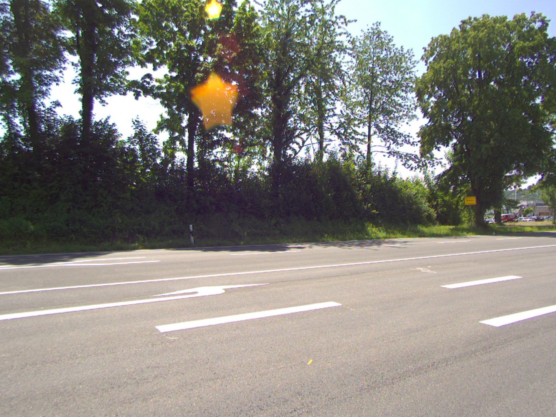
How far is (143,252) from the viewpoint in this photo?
1238 centimetres

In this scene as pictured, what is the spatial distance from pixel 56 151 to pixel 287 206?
13853mm

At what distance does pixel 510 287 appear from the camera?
320 inches

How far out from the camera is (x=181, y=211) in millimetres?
20576

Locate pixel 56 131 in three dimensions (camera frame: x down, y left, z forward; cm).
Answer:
(-343, 1019, 1707)

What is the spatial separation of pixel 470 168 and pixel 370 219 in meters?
10.4

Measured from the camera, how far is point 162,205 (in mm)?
20357

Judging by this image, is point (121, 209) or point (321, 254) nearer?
point (321, 254)

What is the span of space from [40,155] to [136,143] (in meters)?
4.67

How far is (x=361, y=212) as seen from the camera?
29.9 m

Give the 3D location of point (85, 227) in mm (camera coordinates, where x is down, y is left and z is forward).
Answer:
(822, 8571, 16571)

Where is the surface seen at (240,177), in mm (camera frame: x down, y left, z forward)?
(-1839, 2345, 23903)

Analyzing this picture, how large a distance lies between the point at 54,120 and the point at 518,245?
2200 cm

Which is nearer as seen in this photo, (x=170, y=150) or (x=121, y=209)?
(x=121, y=209)

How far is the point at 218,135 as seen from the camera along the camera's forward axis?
23054 millimetres

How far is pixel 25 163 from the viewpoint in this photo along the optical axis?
54.2 feet

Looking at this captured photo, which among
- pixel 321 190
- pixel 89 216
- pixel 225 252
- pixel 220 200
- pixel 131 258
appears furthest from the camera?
pixel 321 190

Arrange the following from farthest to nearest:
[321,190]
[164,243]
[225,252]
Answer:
[321,190], [164,243], [225,252]

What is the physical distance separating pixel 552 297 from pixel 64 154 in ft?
65.1

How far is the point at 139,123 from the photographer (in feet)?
67.0

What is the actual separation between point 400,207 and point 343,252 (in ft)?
71.8

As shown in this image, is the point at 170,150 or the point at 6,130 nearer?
the point at 6,130

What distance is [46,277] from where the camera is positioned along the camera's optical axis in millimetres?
7261
